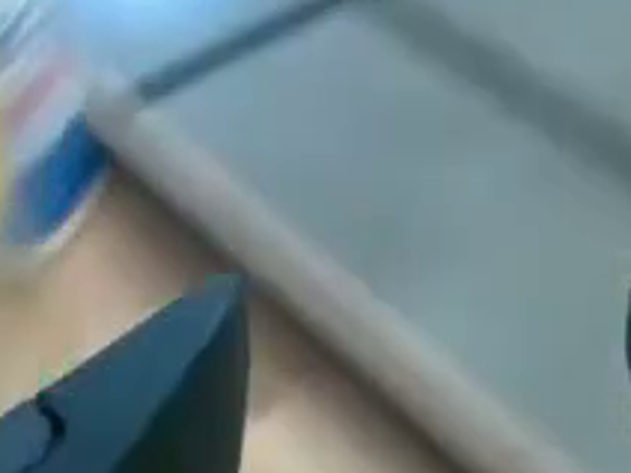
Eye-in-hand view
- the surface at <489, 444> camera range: 0.42 metres.
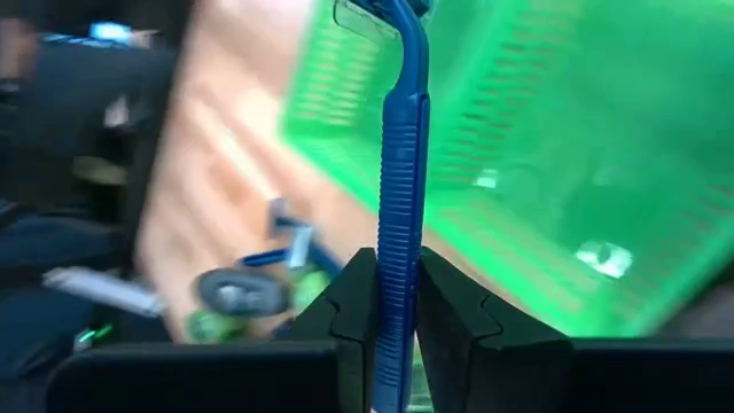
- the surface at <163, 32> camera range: 0.43 metres.
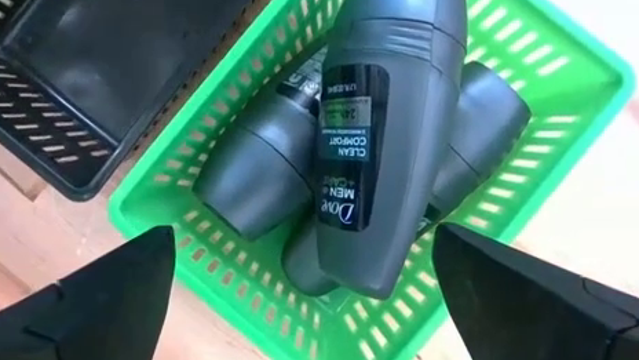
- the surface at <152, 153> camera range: 0.15 metres.
